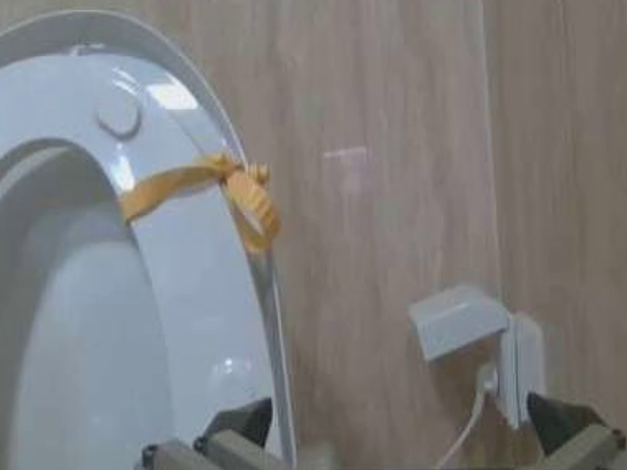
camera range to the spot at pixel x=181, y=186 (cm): 44.1
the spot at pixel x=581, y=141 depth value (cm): 53.6
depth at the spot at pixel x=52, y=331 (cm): 51.3
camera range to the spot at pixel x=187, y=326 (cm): 41.5
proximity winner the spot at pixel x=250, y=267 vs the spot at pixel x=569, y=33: spot at pixel x=250, y=267
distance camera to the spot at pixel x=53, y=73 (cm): 48.1
